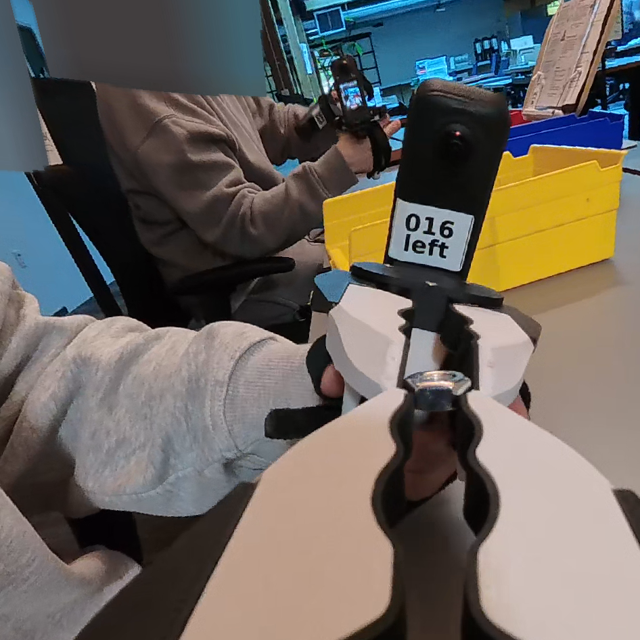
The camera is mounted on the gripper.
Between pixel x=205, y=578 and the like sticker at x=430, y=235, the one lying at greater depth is the like sticker at x=430, y=235.
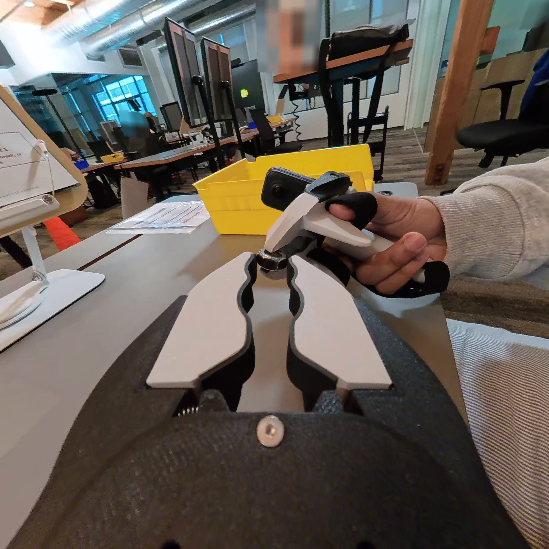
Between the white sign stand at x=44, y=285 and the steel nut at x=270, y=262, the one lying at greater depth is the white sign stand.
